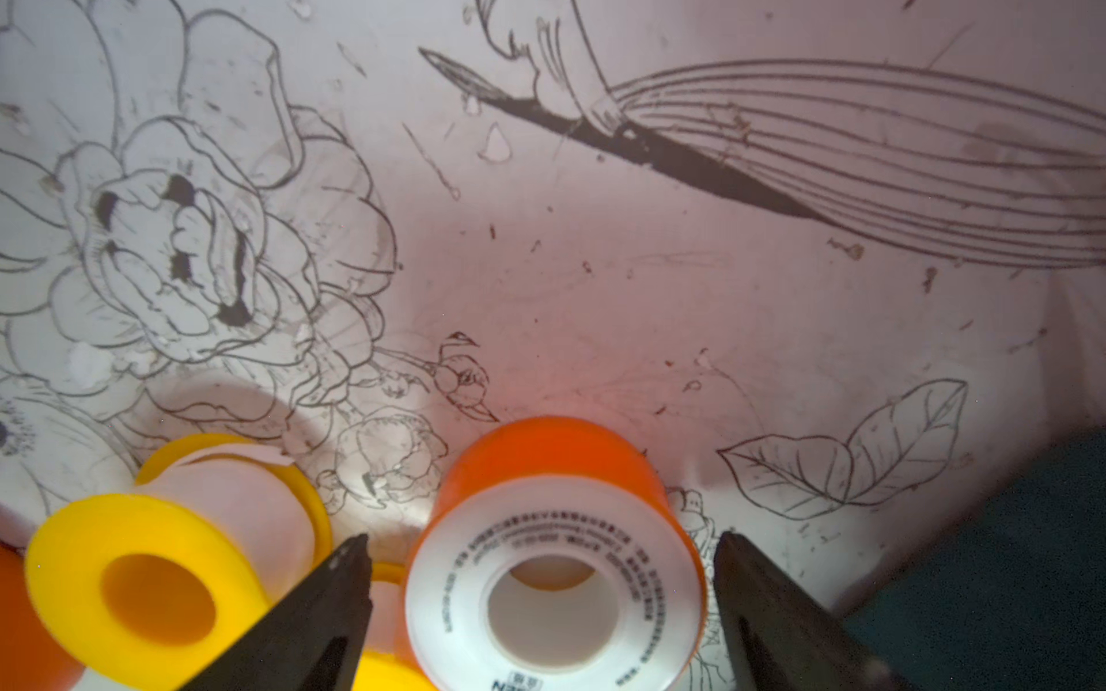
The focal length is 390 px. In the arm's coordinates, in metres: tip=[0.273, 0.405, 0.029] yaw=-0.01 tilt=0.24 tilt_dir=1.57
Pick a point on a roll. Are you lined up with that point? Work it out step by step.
Roll: at (555, 588)
Where the gripper would land: (546, 508)
Gap right in the picture ≈ 0.003 m
Gap up in the picture ≈ -0.023 m
Picture right, in the arm's axes = (cos(yaw), sin(yaw)) = (cos(-0.01), sin(-0.01)) = (1.000, -0.010)
Picture up, in the arm's axes = (-sin(yaw), cos(yaw)) = (0.010, 1.000)
Move = gap right × picture right + gap up × picture up = 0.003 × (1.000, -0.010) + (-0.023) × (0.010, 1.000) = (0.003, -0.023) m
Goal = tip + move = (0.273, 0.405) + (0.003, -0.023) = (0.276, 0.382) m
Length of the move = √(0.003² + (-0.023)²) = 0.023 m
Lined up (within 0.02 m)? 0.023 ≥ 0.02, so no
